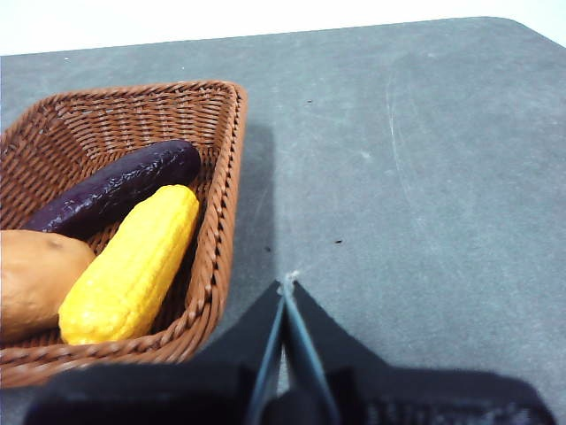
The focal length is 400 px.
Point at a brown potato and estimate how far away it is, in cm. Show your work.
Position in the image: (31, 282)
Endpoints: (47, 233), (47, 328)
Apparent size = 328 - 233 = 95 px
Actual size ~ 5.1 cm
Depth = focal length * actual size / apparent size = 400 * 5.1 / 95 = 21.5 cm
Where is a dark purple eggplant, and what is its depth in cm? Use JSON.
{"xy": [116, 188], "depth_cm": 28.8}
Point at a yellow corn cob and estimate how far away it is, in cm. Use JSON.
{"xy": [133, 264], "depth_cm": 21.7}
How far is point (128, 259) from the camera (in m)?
0.219
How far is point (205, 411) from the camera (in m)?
0.053
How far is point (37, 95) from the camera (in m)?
0.535
